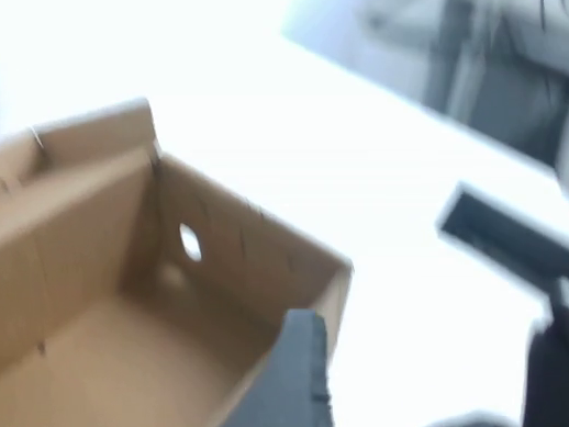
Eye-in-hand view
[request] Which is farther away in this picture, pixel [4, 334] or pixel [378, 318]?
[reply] pixel [378, 318]
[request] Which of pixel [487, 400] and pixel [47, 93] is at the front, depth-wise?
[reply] pixel [487, 400]
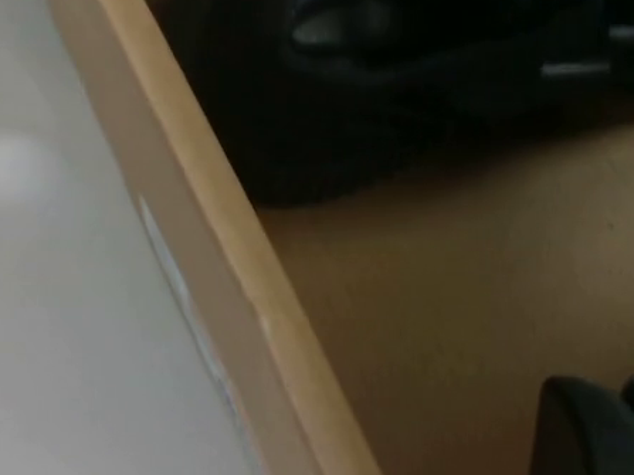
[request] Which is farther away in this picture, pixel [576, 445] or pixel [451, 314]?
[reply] pixel [451, 314]
